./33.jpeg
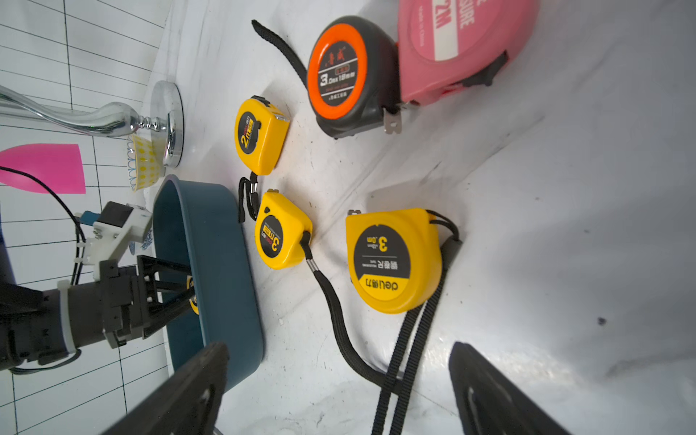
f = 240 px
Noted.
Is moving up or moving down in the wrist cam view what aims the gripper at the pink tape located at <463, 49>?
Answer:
up
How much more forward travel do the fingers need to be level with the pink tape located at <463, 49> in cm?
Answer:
6.4 cm
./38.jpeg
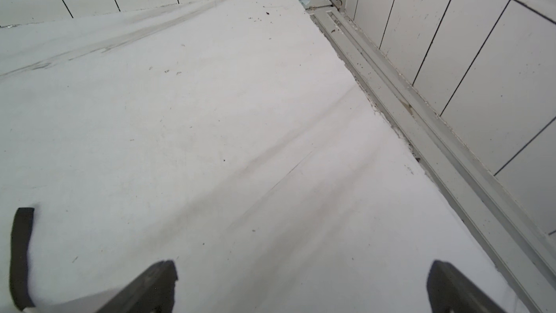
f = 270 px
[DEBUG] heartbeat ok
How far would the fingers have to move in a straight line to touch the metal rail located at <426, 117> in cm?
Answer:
22.7 cm
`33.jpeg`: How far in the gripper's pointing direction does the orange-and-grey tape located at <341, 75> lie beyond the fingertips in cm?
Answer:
9.1 cm
